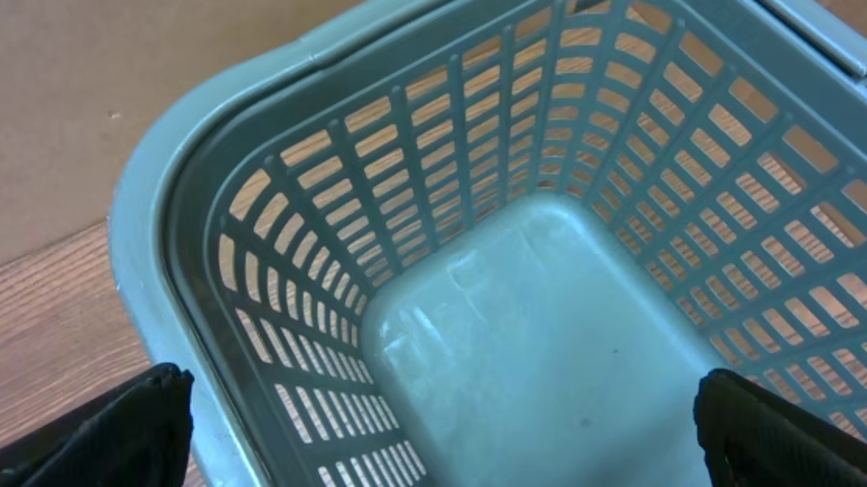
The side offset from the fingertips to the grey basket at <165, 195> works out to 0.11 m left.
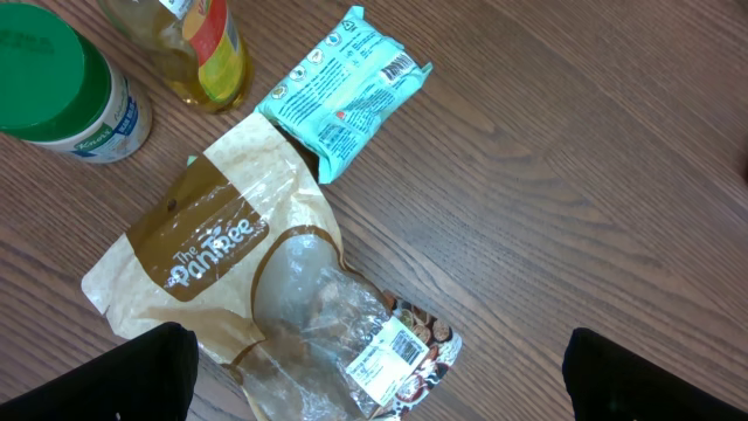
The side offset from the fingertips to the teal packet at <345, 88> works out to 0.02 m left.
